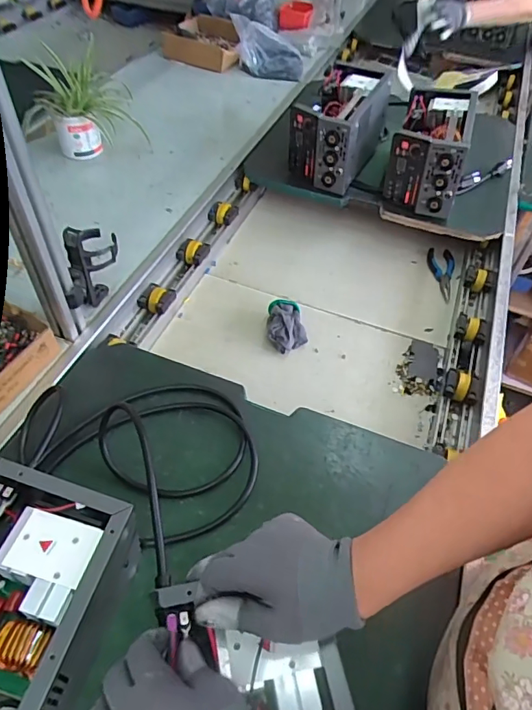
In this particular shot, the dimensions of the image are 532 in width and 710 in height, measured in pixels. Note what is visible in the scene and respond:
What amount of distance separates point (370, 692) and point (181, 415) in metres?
0.391

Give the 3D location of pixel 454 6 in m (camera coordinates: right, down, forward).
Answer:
(0.520, -0.960, 1.345)

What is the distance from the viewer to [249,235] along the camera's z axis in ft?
3.510

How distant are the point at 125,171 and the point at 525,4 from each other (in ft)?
4.405

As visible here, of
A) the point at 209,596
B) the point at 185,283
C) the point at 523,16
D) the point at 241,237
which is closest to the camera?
the point at 209,596

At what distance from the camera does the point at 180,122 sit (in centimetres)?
115.9

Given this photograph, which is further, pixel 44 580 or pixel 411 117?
pixel 411 117

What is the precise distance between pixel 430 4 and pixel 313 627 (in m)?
1.561

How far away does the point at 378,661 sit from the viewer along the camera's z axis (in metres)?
0.500

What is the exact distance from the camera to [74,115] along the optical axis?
1.005m

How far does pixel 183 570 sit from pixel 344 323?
0.535 metres

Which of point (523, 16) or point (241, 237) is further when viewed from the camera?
point (523, 16)

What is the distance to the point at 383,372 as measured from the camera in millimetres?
868

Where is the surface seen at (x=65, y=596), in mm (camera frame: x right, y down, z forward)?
(-170, 204, 412)

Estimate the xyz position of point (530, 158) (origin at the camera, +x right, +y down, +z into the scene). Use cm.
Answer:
(67.9, -50.6, 125.3)

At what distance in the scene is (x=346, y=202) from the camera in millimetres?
1076

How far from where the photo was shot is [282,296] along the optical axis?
0.983 meters

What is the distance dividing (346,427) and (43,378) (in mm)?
445

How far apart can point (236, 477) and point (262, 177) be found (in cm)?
72.2

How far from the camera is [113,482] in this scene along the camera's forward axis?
0.619 meters

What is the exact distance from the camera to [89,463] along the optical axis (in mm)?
635

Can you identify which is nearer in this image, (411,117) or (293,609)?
(293,609)

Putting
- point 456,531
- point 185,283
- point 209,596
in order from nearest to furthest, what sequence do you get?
point 456,531 < point 209,596 < point 185,283
